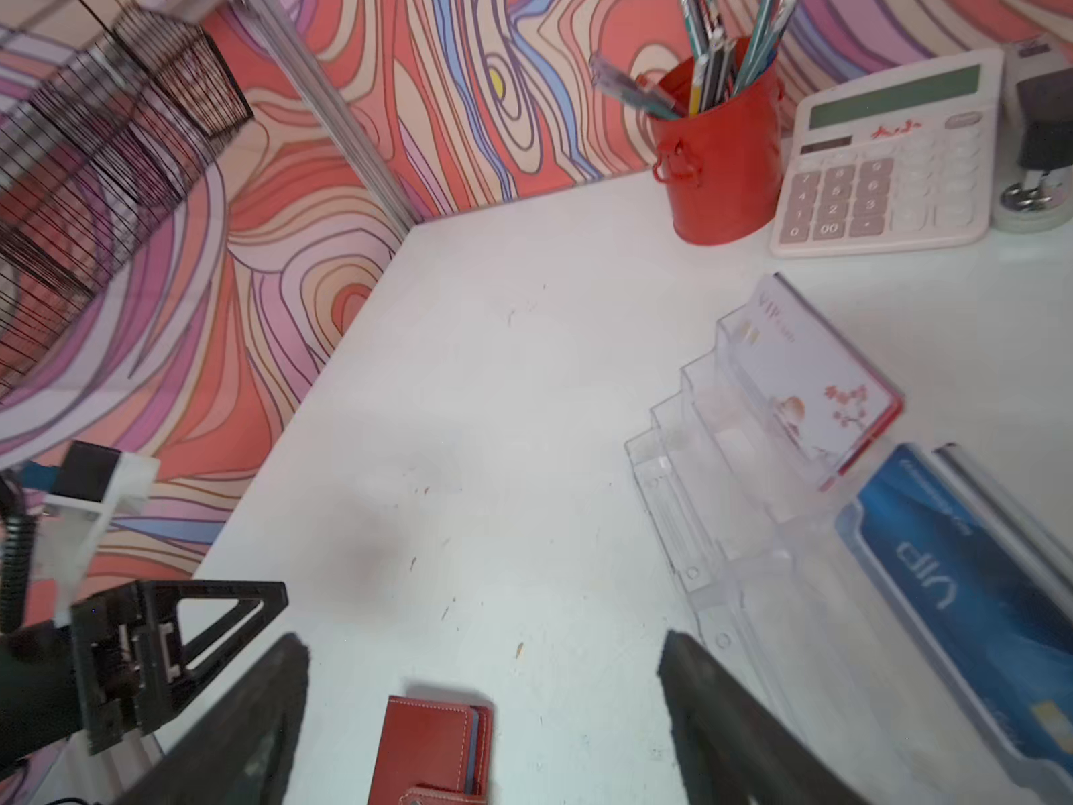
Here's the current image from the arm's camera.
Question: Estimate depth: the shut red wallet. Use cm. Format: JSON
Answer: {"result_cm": 27.9}

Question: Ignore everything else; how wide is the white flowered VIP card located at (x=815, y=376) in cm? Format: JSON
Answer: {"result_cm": 4.5}

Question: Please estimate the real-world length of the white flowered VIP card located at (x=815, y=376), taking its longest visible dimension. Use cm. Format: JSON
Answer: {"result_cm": 8.2}

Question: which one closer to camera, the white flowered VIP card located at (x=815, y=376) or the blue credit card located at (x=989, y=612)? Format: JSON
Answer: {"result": "blue credit card"}

